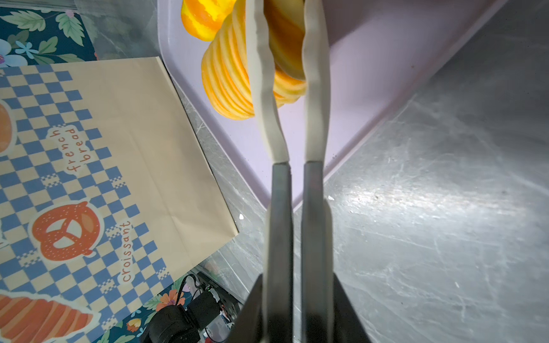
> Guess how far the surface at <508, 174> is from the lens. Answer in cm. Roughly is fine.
9 centimetres.
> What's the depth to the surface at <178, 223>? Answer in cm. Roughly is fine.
30 centimetres.
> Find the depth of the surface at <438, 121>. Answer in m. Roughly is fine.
0.11 metres.
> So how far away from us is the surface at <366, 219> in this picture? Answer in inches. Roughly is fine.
7 inches.
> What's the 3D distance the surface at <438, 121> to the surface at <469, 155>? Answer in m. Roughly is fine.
0.02 metres.
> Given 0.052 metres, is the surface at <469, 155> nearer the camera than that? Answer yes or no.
No.
